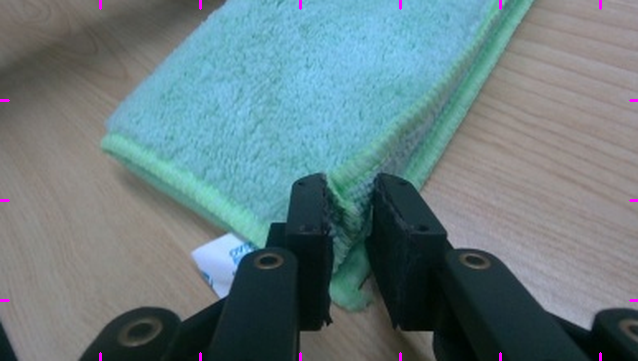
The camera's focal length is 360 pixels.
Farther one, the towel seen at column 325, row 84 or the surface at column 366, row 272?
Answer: It's the towel seen at column 325, row 84.
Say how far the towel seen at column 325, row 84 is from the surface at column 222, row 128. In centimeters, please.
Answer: Around 4.0 centimeters.
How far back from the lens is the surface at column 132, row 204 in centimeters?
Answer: Somewhere near 14.2 centimeters.
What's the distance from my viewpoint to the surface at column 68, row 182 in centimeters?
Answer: Roughly 15.7 centimeters.
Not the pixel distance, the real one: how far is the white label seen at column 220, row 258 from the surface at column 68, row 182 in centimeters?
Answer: I get 10.0 centimeters.
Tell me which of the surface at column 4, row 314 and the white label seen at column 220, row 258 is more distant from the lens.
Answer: The surface at column 4, row 314 sits farther back.
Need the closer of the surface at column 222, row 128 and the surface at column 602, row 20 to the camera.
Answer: I'd say the surface at column 222, row 128.
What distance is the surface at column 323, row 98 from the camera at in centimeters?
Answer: 12.6 centimeters from the camera.
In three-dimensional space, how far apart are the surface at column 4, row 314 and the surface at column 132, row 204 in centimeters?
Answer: The distance is about 5.6 centimeters.
